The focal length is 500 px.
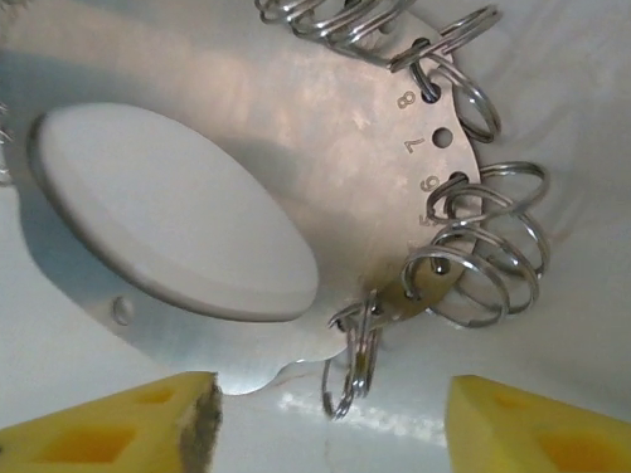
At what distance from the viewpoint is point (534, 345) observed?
0.101m

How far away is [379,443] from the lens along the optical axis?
4.81 inches

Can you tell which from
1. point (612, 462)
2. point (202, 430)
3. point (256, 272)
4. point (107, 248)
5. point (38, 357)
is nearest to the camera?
point (612, 462)

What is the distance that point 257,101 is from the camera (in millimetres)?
125

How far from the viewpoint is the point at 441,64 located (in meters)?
0.102

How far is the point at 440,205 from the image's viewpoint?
0.107 m

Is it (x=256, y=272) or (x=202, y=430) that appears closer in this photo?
(x=202, y=430)

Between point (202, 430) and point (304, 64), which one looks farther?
point (304, 64)

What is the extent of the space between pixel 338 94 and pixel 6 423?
19.2 centimetres

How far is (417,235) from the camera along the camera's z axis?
110 mm

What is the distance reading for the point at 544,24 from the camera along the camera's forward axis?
0.093 metres

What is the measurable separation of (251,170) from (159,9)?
5.4 centimetres

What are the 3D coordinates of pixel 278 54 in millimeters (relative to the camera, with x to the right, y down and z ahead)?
(-9, -45, 121)

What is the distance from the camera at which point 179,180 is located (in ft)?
0.465

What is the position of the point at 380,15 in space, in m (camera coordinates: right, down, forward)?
(0.014, -0.049, 0.107)

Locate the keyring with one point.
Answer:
[241,82]

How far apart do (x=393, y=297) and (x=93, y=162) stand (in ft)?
0.347

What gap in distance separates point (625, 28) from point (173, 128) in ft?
0.363
